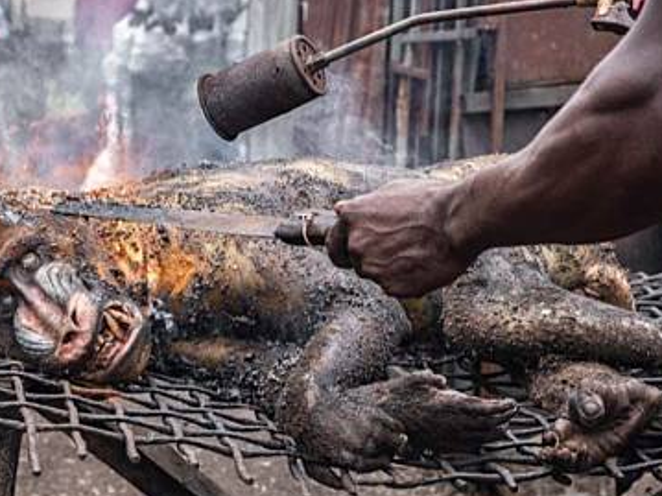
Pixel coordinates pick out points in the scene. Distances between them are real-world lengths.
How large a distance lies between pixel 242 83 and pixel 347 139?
542 centimetres

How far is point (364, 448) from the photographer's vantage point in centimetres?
282

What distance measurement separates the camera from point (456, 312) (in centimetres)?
366

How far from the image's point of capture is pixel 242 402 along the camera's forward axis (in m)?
3.29

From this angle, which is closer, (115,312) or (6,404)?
(6,404)

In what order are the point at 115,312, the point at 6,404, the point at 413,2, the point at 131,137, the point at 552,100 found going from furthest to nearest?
1. the point at 131,137
2. the point at 413,2
3. the point at 552,100
4. the point at 115,312
5. the point at 6,404

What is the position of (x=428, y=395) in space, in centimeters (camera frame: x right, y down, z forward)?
(25, 38, 287)

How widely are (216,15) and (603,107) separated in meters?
15.2

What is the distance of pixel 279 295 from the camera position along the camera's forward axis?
3665 millimetres

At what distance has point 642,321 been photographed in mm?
3431

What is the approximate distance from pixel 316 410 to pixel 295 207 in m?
1.19

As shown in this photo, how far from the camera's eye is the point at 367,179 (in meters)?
4.18

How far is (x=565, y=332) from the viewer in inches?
137

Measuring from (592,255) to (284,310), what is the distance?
1.21m

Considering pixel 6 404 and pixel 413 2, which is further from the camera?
pixel 413 2

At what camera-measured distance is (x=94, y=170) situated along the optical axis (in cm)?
1010

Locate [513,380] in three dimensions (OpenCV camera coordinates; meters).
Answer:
(0.60, 0.44, 3.68)

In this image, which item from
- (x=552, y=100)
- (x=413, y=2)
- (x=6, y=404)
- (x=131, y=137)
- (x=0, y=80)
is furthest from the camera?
(x=0, y=80)

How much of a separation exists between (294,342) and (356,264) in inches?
53.1

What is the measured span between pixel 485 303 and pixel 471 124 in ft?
11.9

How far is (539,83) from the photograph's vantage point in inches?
264

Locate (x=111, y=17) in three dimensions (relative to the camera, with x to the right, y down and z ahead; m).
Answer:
(-3.82, -4.01, 19.34)
